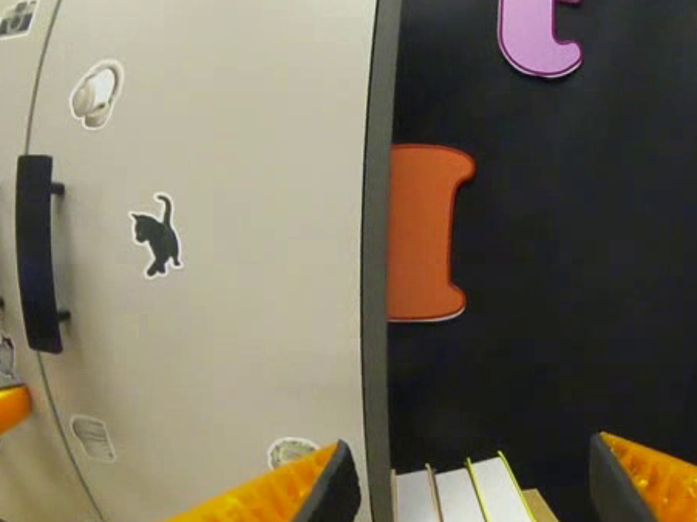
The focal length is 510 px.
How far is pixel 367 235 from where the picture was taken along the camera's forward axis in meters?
0.330

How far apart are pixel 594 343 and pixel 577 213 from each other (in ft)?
0.910

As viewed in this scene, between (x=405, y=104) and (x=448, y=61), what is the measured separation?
119mm

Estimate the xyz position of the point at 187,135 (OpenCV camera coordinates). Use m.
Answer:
(-0.115, -0.093, 0.316)

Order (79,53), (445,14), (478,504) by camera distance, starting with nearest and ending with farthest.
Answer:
(79,53), (478,504), (445,14)

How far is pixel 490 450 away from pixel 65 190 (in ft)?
2.870

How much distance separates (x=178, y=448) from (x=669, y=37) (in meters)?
1.071

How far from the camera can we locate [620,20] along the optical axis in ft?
2.401

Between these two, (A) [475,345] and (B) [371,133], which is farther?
(A) [475,345]

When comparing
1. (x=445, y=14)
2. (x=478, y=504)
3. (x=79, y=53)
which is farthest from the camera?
(x=445, y=14)

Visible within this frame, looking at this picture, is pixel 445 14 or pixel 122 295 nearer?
pixel 122 295

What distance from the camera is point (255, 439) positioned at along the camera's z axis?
35.3cm

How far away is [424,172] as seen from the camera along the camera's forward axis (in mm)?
814

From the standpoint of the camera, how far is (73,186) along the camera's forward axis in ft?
1.046

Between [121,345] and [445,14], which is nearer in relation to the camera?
[121,345]

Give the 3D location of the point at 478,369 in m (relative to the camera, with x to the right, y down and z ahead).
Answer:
(0.229, 0.230, 0.857)

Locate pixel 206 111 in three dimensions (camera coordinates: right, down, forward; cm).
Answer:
(-10.2, -11.1, 31.5)

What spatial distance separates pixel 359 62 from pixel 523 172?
0.573 m

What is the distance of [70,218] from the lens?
0.322m

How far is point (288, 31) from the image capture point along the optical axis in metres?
0.307

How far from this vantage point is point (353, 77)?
312mm

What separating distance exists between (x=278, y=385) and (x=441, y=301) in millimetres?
549

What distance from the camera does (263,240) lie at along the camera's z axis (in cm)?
32.9
